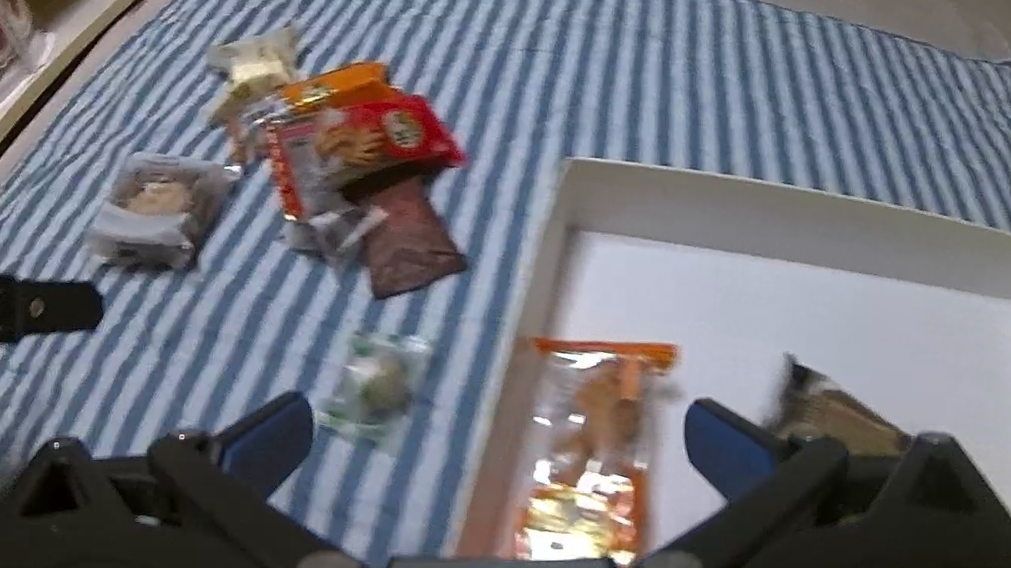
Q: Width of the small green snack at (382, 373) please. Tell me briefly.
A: Close to 3.6 centimetres.
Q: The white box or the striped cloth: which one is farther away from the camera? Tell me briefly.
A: Farther: the striped cloth
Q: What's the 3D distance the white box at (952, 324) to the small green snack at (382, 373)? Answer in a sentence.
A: I get 32.2 centimetres.
